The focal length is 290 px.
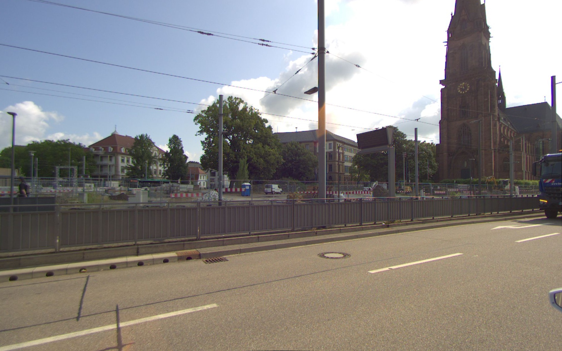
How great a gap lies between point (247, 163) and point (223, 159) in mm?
12065

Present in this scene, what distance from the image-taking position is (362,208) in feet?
33.9

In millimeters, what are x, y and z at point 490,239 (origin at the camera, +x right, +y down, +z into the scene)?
(6056, 1727, 8414)

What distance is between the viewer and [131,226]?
21.5 ft

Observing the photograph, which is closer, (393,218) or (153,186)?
(393,218)

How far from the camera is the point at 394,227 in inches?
404

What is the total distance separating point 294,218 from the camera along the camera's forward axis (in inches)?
347

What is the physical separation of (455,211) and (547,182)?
282 inches

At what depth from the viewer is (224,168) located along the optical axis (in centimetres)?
6330

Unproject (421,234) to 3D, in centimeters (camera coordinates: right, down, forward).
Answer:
(450, 178, 937)

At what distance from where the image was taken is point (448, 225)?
37.9ft

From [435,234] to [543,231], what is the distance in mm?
3776

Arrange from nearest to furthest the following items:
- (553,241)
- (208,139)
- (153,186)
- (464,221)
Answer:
(553,241) < (464,221) < (208,139) < (153,186)

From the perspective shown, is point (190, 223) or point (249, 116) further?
point (249, 116)

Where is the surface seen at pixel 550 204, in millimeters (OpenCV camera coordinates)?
(14644, 1421, 15811)

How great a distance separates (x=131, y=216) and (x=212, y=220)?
1.88 metres

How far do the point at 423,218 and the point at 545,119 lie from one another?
15780 millimetres

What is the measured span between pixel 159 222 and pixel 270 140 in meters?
66.3

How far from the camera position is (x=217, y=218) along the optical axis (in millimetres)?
7600

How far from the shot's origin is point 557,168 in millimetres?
16844

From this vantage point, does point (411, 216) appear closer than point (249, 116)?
Yes

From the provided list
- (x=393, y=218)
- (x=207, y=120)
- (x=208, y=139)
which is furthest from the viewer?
(x=208, y=139)

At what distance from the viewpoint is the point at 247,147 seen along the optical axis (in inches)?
2448
